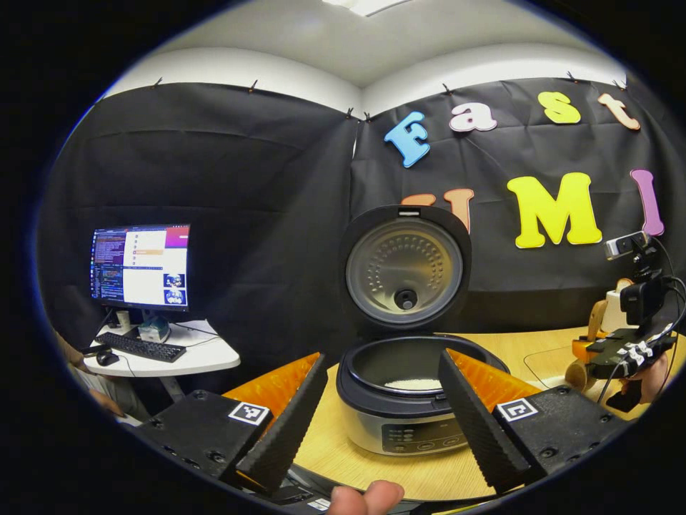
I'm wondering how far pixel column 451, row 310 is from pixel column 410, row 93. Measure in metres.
1.448 m
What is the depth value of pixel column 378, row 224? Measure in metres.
0.308 m
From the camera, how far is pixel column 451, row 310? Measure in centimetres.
32.8 cm
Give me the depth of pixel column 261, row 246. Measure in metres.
0.917 m
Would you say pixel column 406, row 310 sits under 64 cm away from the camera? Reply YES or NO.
YES
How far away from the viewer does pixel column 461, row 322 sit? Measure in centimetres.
70.4 cm
